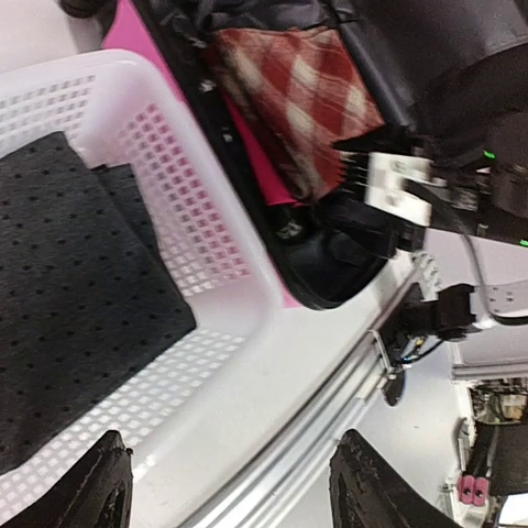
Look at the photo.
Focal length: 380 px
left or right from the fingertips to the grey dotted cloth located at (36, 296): left
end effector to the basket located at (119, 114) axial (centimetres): 25.9
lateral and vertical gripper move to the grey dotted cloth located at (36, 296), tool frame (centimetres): 14.6 to the left; 4.6 down
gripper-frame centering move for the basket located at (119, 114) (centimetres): 9.9 to the left; 7.1 up
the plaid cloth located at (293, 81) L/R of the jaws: right
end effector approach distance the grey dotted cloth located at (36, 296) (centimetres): 15.3
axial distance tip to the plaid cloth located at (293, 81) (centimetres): 41.3
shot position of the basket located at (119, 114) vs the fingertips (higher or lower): higher
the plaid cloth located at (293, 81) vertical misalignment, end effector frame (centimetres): 10.1 up
